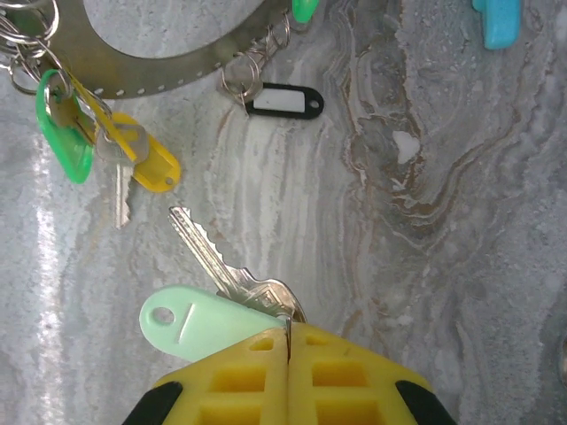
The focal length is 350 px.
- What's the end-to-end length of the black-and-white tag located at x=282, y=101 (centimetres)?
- It measures roughly 4.1 centimeters.
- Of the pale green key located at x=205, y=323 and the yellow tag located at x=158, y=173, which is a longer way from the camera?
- Farther: the yellow tag
